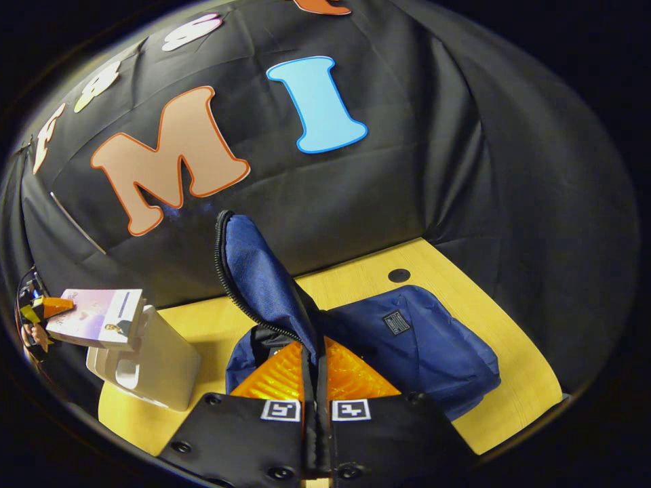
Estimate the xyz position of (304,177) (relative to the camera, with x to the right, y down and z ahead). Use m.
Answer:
(-0.042, -0.151, 0.416)

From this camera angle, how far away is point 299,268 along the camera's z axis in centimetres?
53.7

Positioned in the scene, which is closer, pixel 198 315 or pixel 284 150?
pixel 284 150

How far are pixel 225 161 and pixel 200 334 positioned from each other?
502 mm

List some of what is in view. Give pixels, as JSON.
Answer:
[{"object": "blue schoolbag", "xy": [426, 346]}]

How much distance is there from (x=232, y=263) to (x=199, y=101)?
0.411m

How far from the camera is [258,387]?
0.074m

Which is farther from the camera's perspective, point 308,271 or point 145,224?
point 308,271

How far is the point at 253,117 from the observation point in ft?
1.086

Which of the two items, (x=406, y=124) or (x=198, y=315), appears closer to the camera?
(x=406, y=124)

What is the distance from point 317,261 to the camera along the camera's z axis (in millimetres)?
532

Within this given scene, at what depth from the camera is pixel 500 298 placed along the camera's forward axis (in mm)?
618

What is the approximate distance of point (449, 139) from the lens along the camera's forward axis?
16.32 inches

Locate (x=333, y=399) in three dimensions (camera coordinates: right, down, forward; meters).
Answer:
(0.004, 0.072, 0.067)

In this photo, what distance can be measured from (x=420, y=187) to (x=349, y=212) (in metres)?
0.193

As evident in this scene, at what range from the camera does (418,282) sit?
42.9cm

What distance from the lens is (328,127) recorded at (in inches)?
14.60

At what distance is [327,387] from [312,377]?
13 mm
